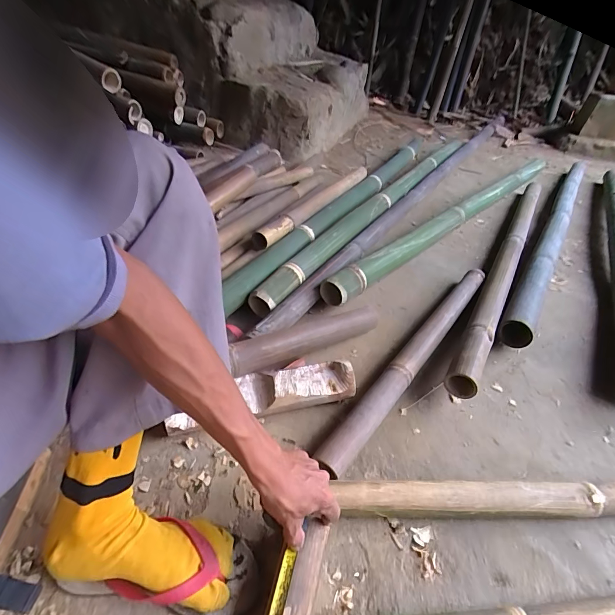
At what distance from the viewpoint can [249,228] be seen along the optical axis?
0.938 metres

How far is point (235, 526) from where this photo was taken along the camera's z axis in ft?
1.573

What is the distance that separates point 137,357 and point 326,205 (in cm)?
81.3

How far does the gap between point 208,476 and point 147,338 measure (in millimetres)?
327

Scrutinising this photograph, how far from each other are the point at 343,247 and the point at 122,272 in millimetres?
674

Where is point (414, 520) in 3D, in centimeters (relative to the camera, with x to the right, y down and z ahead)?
(15.1, 29.8, 48.4)

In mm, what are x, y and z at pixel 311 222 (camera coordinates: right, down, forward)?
(14, -217, 954)

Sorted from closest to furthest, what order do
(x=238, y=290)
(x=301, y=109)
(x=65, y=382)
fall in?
(x=65, y=382)
(x=238, y=290)
(x=301, y=109)

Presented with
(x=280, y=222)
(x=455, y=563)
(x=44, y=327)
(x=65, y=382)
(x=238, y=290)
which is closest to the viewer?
(x=44, y=327)

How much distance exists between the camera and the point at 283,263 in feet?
2.694

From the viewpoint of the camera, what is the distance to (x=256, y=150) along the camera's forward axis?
3.998ft

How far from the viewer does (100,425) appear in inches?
14.33

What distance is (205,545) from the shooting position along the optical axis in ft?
1.415

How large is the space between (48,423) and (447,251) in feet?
3.050

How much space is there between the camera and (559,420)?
600 mm

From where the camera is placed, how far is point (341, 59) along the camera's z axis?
1.580 metres

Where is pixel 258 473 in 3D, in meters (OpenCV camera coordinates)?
(-0.048, 0.166, 0.354)

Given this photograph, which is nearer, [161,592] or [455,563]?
[161,592]

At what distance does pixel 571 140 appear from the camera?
148.0cm

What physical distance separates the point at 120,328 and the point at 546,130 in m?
1.906

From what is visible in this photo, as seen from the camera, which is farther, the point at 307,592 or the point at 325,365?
the point at 325,365

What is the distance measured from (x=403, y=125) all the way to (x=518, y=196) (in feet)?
2.126
